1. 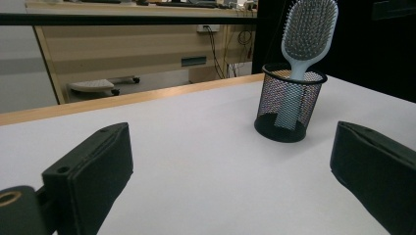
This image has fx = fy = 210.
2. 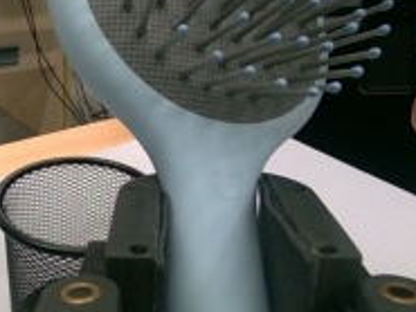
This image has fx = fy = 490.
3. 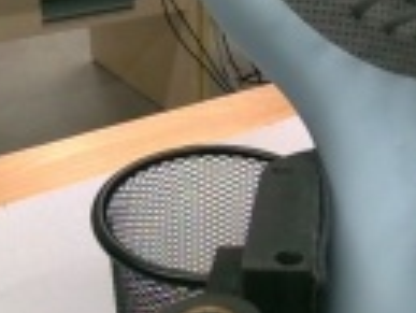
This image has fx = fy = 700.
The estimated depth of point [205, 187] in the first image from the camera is 23 cm.
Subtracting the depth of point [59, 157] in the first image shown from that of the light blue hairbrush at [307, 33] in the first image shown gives 5 cm.
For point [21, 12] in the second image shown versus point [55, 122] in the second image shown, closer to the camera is point [21, 12] in the second image shown.
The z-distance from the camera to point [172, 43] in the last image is 174 cm.
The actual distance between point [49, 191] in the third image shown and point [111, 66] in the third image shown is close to 169 cm.
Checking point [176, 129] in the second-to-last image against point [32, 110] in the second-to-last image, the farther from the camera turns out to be point [32, 110] in the second-to-last image.
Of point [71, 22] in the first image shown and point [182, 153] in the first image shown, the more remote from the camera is point [71, 22] in the first image shown.
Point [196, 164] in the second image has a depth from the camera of 9 cm.
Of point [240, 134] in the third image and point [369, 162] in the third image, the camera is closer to point [369, 162] in the third image.
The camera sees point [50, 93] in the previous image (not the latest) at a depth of 164 cm.
